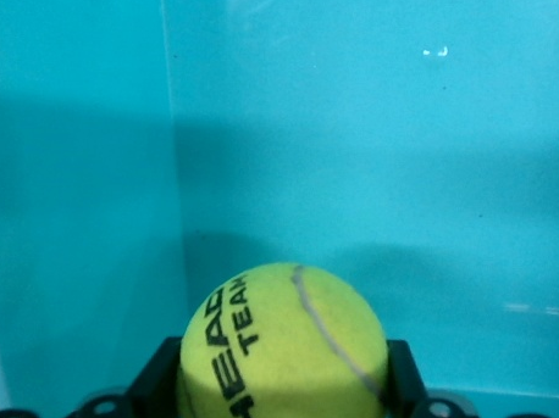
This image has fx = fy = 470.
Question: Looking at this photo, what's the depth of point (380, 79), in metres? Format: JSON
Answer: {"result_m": 0.189}

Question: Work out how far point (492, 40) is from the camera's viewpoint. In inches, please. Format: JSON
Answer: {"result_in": 6.9}

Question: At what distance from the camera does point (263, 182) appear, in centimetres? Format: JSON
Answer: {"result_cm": 21.3}

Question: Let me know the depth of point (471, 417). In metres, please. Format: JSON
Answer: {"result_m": 0.111}

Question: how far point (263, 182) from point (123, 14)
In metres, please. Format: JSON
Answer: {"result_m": 0.087}

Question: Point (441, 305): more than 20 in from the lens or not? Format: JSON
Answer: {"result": false}

